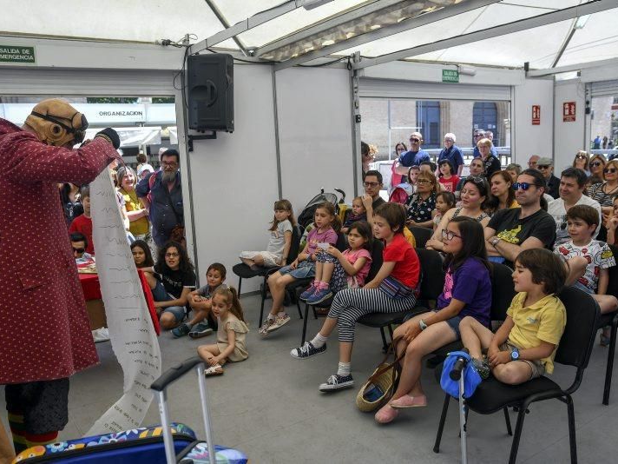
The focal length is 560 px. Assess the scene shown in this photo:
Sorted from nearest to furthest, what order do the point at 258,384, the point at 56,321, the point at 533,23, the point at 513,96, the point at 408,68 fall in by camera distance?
the point at 56,321 < the point at 258,384 < the point at 533,23 < the point at 408,68 < the point at 513,96

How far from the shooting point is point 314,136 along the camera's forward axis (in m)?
6.25

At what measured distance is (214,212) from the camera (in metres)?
5.71

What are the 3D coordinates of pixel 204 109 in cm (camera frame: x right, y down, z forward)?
(-98, -115, 524)

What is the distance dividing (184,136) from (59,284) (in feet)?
11.9

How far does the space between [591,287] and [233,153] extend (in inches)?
141

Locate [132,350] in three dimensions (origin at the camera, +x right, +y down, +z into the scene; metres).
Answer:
(-0.76, 0.51, 2.41)

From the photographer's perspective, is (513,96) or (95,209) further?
(513,96)

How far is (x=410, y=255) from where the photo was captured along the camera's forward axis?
3631 mm

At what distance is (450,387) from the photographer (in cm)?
247

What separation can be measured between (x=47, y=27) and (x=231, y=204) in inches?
89.9

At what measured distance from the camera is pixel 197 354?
4.18 m

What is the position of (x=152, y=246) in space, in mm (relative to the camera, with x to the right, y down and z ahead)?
(-1925, 176, 6885)

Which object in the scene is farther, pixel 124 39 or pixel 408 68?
pixel 408 68

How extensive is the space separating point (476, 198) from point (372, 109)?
77.3ft

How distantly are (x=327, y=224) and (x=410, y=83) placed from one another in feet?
10.1

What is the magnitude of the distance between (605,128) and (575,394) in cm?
2644

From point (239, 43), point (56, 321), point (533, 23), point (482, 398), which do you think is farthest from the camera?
point (239, 43)

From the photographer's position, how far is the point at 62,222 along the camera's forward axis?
211 cm

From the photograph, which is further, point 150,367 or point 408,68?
point 408,68

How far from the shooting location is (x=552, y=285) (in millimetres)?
2565

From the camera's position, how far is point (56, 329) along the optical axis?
79.2 inches

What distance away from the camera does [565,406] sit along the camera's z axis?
316 cm
